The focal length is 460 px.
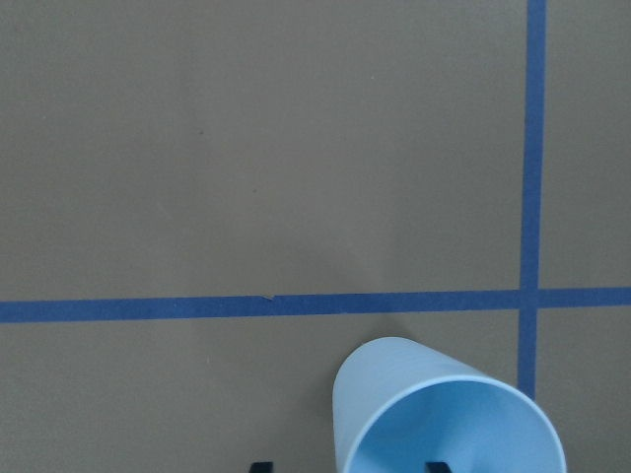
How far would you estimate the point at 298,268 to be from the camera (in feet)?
0.725

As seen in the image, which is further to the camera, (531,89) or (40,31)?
(531,89)

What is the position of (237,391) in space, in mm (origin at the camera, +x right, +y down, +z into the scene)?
(-38, 74, 222)

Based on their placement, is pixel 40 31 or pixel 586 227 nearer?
pixel 40 31

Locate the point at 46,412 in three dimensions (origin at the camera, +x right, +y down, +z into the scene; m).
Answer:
(-0.125, 0.081, 0.212)

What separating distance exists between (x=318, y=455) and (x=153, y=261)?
0.126 meters

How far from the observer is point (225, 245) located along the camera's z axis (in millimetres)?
216

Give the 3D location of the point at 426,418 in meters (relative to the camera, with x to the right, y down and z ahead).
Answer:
(0.054, 0.088, 0.223)

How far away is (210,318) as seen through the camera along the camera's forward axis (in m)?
0.218

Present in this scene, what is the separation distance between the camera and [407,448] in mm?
221

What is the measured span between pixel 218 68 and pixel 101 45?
5.2 centimetres

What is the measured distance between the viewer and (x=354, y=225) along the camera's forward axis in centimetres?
22.3

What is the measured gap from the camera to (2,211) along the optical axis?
0.667 ft

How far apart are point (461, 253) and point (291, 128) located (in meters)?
0.105

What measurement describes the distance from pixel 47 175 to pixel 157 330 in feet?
0.280

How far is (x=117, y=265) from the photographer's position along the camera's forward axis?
211 mm

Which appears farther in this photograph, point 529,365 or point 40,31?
point 529,365

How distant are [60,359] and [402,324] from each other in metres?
0.163

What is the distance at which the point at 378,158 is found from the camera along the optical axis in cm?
22.2

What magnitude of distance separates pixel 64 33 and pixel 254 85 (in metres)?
0.086

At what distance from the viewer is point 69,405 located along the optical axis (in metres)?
0.213
